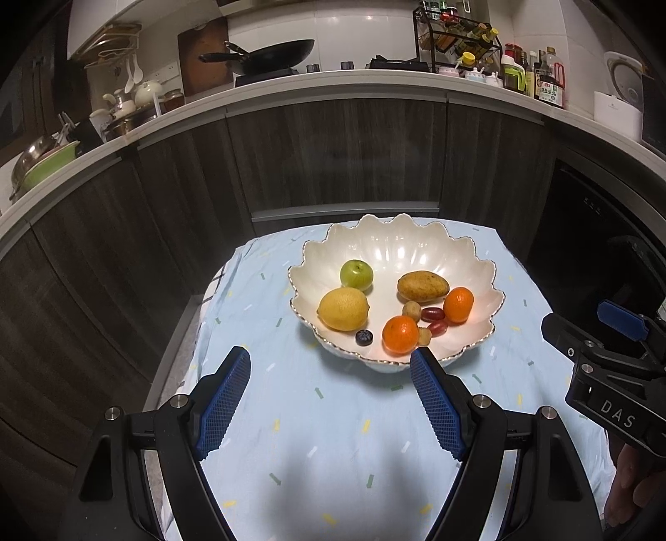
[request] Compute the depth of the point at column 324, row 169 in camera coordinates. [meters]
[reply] about 0.654 m
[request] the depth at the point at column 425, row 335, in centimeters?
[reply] about 29.1 cm
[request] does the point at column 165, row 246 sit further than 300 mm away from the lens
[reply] yes
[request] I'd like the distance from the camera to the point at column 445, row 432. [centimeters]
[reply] about 7.1 cm
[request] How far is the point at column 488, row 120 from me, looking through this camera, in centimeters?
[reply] about 50.2 cm
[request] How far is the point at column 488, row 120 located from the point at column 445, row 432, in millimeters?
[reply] about 774 mm
